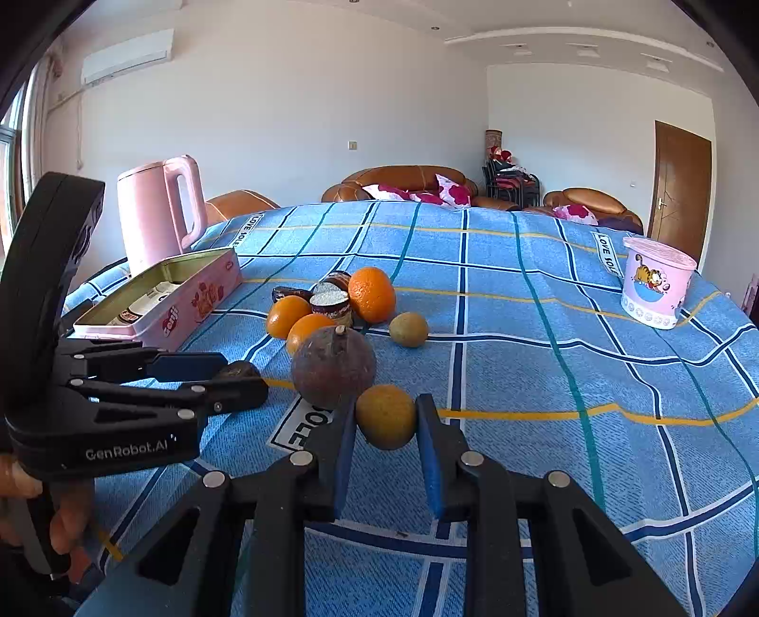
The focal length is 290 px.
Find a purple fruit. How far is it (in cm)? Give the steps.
Position in the image: (334, 367)
Opposite edges: (300, 394), (365, 338)
Size in pixels = sqrt((365 - 300)**2 + (394 - 338)**2) = 86 px
Physical size ~ 4.7 cm
Depth = focal length * physical size / size in pixels = 290 * 4.7 / 86 = 15.8 cm
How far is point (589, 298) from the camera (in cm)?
27.2
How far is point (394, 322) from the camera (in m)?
0.216
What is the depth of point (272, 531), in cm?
4.6
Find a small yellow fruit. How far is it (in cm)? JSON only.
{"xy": [386, 416], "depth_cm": 10.3}
